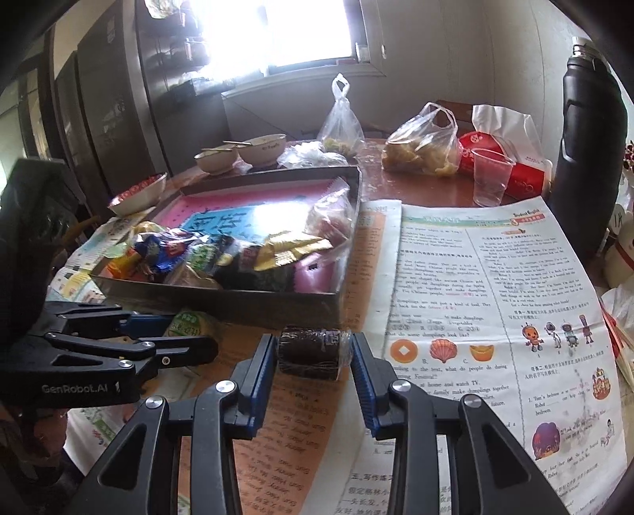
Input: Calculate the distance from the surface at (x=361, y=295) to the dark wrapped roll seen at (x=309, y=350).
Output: 8.7 centimetres
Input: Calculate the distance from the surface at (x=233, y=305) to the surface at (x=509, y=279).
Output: 23.6 centimetres
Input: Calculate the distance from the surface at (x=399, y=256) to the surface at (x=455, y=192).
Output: 19.4 centimetres
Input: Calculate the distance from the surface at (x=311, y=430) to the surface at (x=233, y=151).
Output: 53.4 centimetres
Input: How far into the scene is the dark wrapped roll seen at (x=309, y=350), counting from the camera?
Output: 10.6 centimetres
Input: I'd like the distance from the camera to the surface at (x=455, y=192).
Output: 30.4 centimetres
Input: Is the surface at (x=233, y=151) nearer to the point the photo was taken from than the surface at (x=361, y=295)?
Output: no
